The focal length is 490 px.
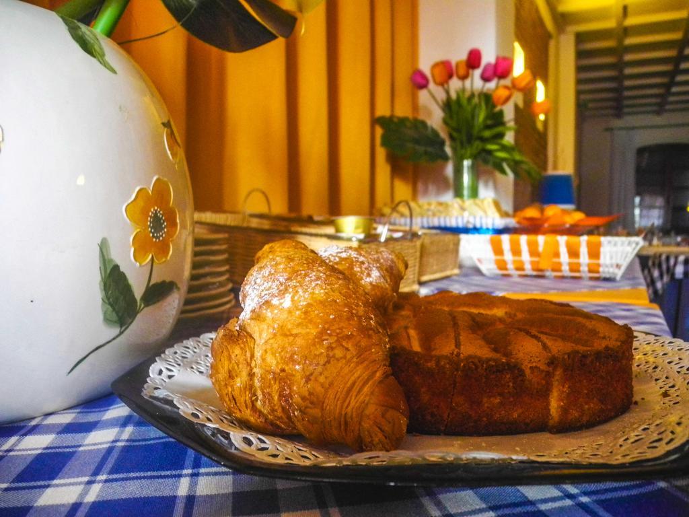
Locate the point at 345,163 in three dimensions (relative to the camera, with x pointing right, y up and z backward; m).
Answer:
(0.00, 0.41, -2.11)

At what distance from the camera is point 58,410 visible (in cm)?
43

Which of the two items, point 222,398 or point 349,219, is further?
point 349,219

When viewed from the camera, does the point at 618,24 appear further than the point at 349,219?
Yes

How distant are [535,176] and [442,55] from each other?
0.87 m

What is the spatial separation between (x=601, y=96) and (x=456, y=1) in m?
4.33

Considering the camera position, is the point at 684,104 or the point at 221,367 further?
the point at 684,104

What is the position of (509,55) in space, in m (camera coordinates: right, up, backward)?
(0.91, 1.12, -2.72)

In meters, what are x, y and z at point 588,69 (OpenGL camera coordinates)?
(2.37, 1.84, -4.78)

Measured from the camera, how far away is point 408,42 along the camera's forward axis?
2646mm

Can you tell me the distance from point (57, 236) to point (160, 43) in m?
1.02

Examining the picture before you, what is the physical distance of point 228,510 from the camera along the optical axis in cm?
27

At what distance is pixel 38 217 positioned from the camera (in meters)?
0.35

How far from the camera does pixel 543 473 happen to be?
230 millimetres

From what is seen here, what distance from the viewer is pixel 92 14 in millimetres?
496

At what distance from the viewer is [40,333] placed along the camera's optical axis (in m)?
0.37

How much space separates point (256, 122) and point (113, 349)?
4.24 feet

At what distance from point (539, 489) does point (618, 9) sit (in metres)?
3.38

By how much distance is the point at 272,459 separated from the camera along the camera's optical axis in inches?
10.3

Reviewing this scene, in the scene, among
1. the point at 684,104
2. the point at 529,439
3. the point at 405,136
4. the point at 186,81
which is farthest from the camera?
the point at 684,104

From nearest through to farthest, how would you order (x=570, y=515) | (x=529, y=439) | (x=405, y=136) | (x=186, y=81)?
(x=570, y=515), (x=529, y=439), (x=186, y=81), (x=405, y=136)

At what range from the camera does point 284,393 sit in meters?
0.30

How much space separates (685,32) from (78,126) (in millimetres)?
2116
